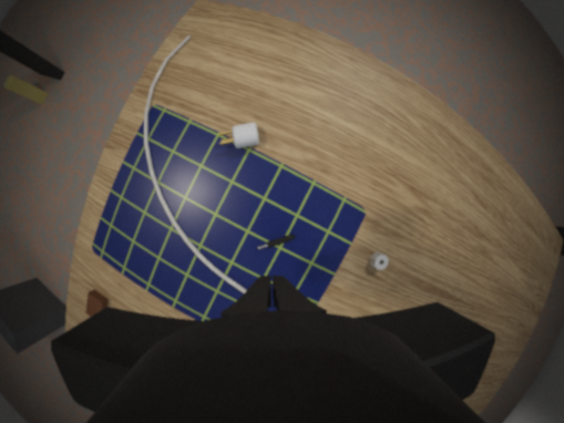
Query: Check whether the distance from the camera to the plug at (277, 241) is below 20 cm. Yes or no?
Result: No.
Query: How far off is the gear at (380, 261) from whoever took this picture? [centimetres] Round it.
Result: 32 cm.
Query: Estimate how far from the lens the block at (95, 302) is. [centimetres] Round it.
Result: 28 cm.
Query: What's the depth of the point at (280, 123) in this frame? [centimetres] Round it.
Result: 31 cm.
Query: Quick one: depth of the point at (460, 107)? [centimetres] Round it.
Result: 100 cm.
